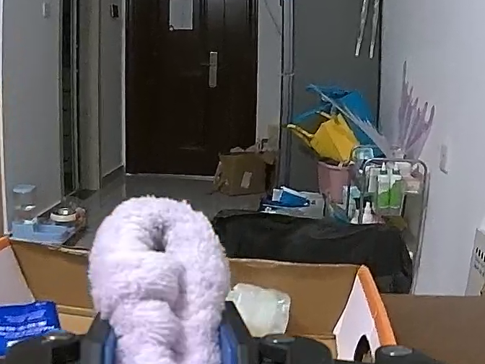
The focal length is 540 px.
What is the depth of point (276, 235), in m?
1.230
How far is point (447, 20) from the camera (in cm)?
162.5
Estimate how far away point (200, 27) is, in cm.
467.9
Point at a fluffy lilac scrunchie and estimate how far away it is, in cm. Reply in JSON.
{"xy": [168, 316], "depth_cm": 11.9}
